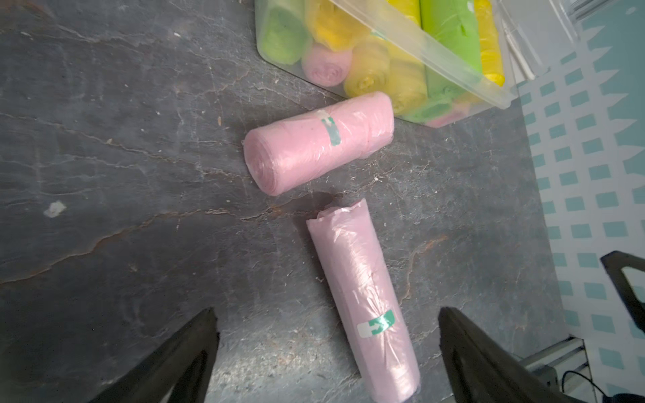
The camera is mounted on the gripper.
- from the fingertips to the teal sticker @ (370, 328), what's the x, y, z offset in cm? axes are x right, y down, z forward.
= (3.2, 3.8, 6.5)
